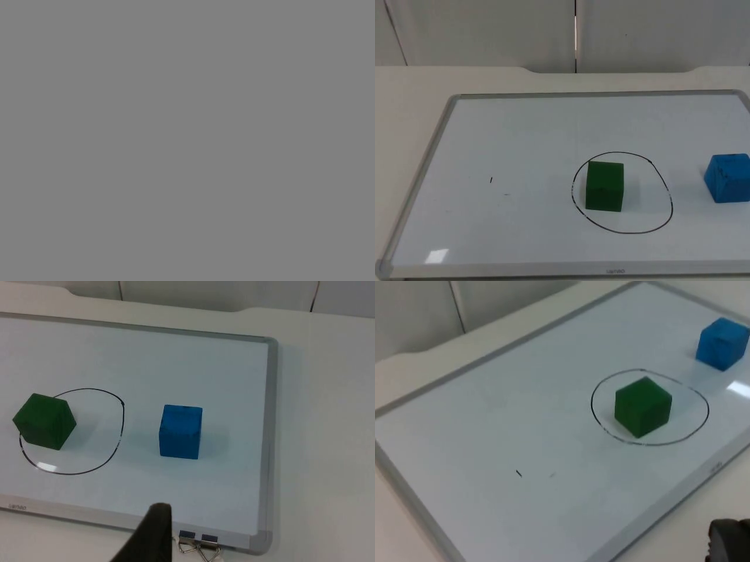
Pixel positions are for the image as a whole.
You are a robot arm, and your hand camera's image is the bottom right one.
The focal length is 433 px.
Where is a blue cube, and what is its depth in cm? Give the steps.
Location: (722, 342)
Opposite edges: (700, 335), (744, 352)
Apparent size = sqrt((744 - 700)**2 + (352 - 335)**2) = 47 px
True size ~ 7.0 cm
Distance = focal length * true size / apparent size = 433 * 7.0 / 47 = 64.5 cm
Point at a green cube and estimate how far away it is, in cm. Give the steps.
Location: (642, 406)
Opposite edges: (617, 420), (668, 393)
Apparent size = sqrt((668 - 617)**2 + (420 - 393)**2) = 58 px
True size ~ 7.3 cm
Distance = focal length * true size / apparent size = 433 * 7.3 / 58 = 54.5 cm
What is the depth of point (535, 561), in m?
0.439
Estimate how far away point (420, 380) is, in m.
0.680
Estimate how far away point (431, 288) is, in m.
0.727
